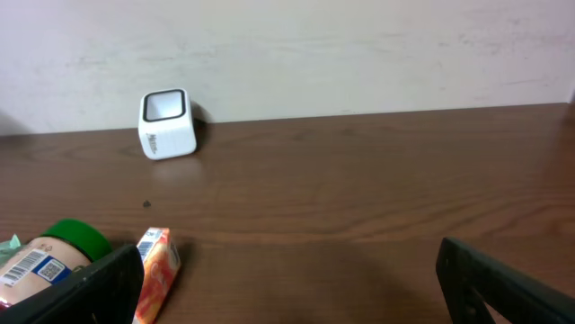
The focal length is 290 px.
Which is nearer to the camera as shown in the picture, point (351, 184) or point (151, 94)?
point (351, 184)

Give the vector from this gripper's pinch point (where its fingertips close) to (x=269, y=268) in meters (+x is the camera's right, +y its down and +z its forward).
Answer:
(-0.015, 0.072, 0.193)

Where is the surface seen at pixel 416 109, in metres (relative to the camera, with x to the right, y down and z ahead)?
(0.262, -0.102, 0.578)

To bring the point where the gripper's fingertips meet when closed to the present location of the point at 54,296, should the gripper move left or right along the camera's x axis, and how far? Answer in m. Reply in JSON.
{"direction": "left", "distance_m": 0.047}

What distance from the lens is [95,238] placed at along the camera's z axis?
27.8cm

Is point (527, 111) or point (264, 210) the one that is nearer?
point (264, 210)

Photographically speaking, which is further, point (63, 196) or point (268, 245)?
point (63, 196)

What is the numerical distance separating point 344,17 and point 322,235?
14.73 inches

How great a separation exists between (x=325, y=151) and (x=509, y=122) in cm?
33.6

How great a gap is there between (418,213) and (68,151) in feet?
1.988

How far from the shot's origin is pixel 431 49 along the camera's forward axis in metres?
0.518

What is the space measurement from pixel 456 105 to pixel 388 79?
15.2 centimetres

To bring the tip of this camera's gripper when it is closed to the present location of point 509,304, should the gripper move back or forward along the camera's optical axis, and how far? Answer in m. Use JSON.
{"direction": "back", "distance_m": 0.026}

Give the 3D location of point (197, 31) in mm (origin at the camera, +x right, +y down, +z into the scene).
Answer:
(-155, -229, 513)

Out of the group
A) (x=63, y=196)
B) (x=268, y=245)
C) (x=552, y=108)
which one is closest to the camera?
(x=268, y=245)

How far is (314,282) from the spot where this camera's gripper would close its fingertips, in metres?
0.194

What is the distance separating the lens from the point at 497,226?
31.0 cm

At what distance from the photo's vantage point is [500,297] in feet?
0.234

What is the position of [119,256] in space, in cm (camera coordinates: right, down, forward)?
(-4.6, 2.7, 8.0)

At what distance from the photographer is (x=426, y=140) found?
47.8 cm

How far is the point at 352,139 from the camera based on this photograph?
0.497 metres

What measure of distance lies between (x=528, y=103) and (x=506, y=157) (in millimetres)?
239

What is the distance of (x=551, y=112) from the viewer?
1.738ft

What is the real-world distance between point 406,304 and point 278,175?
0.776ft

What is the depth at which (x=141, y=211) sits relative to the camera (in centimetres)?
37.9

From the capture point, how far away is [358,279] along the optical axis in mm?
268

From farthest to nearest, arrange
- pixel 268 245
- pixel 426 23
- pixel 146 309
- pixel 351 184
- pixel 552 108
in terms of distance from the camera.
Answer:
pixel 552 108 > pixel 426 23 > pixel 351 184 > pixel 268 245 > pixel 146 309
